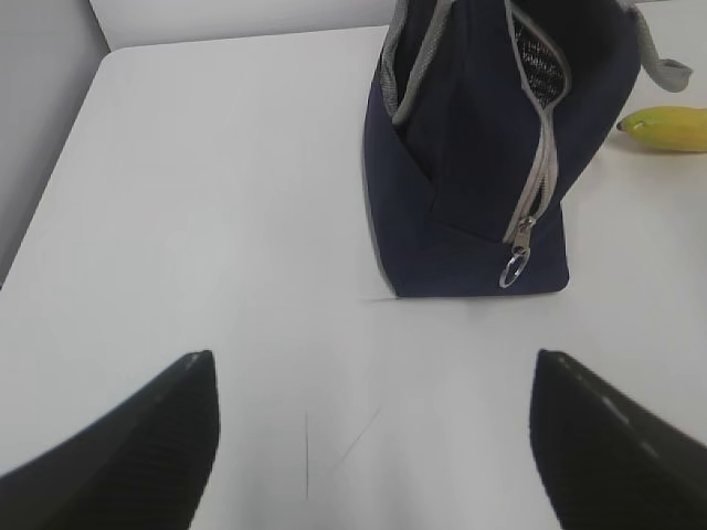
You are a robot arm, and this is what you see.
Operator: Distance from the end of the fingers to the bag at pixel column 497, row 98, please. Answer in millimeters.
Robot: 226mm
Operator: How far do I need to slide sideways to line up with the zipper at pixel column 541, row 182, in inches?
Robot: 4.0in right
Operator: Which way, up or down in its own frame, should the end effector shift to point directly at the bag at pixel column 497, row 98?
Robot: up
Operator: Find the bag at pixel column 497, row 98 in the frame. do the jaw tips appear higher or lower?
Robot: lower
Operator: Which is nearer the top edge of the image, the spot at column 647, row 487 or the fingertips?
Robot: the fingertips
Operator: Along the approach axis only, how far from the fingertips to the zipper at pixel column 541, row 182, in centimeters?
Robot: 20.0cm
